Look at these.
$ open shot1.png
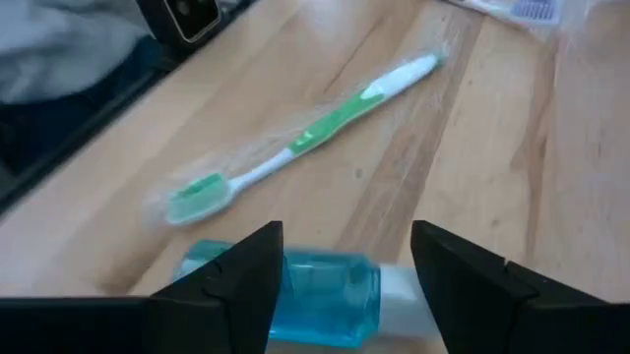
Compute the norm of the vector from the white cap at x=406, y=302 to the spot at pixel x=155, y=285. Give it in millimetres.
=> 104 mm.
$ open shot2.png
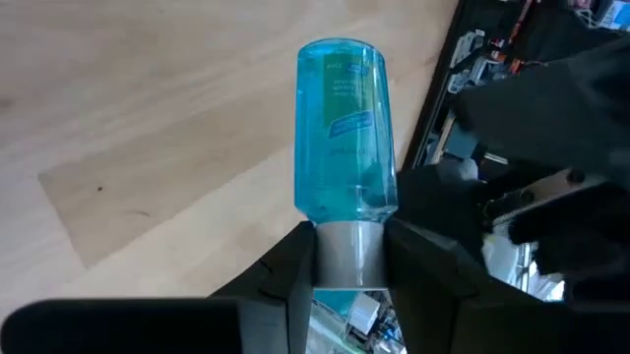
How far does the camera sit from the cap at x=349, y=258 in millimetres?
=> 92 mm.
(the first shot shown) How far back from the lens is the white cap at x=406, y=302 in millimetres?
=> 109 mm.
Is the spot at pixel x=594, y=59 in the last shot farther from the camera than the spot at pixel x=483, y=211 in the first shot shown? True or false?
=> False.
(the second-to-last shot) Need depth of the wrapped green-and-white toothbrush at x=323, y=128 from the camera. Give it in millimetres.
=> 169 mm.
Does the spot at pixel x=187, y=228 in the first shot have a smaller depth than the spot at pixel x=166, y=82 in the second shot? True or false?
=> False.
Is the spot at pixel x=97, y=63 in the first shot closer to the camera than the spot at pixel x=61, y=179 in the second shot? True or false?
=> False.
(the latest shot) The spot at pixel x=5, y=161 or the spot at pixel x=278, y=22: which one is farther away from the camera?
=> The spot at pixel x=278, y=22.
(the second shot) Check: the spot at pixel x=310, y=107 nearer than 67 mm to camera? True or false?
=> False.
